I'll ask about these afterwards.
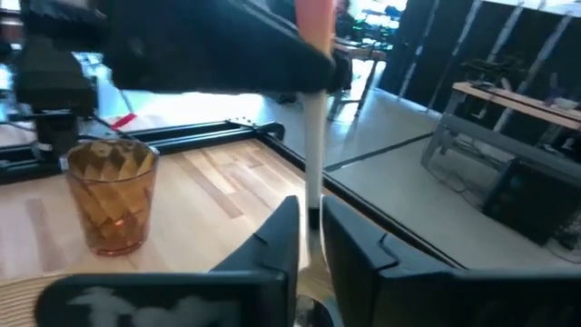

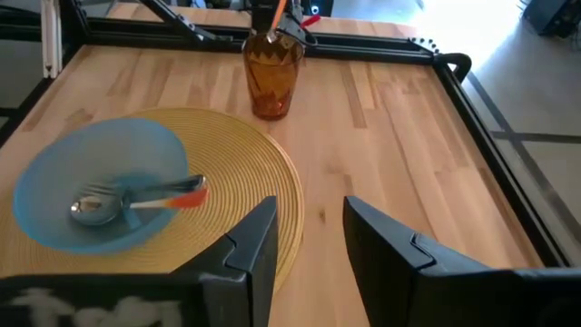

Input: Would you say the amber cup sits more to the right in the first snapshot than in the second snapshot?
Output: no
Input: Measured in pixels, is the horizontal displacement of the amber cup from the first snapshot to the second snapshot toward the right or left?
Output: right
